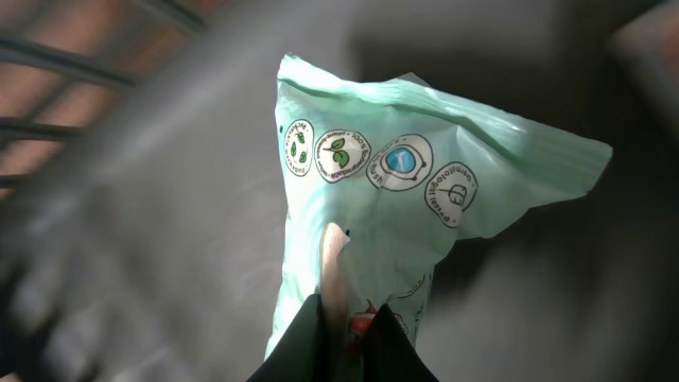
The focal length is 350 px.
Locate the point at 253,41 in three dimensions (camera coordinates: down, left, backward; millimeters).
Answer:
(-63, 37, -144)

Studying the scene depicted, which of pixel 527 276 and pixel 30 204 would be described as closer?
pixel 527 276

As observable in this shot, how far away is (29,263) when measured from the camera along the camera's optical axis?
0.593 feet

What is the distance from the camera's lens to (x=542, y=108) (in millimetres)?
129

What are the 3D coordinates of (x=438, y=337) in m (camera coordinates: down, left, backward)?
(0.063, -0.042, -0.148)

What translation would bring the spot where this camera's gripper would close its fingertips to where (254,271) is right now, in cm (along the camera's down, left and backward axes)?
(0.4, 4.0, -6.7)

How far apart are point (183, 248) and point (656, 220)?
199mm

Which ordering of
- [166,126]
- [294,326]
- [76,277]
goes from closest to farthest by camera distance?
1. [294,326]
2. [166,126]
3. [76,277]

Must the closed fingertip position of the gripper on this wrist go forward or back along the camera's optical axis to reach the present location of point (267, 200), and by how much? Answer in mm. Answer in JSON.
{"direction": "forward", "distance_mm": 61}

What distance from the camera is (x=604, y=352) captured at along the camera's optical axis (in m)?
0.134

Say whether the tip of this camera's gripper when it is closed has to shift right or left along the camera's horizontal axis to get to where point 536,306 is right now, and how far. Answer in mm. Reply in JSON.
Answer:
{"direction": "right", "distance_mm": 80}

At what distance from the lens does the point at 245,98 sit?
0.495 ft

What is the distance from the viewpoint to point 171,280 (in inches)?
6.72

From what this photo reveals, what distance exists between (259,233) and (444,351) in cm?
9.7

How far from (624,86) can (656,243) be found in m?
0.059

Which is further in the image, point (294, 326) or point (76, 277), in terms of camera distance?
point (76, 277)

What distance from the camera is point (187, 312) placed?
0.171m

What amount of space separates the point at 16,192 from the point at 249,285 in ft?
0.401

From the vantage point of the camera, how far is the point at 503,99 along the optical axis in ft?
0.432

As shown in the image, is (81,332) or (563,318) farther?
(81,332)

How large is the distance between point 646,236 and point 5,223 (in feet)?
0.940

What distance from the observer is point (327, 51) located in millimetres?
141

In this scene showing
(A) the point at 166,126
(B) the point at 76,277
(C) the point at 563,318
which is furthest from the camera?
(B) the point at 76,277

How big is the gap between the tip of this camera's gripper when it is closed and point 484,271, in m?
0.075

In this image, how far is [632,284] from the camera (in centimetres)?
13.0

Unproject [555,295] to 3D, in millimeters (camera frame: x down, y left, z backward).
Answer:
(41, -85, -136)

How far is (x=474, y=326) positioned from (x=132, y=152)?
174 millimetres
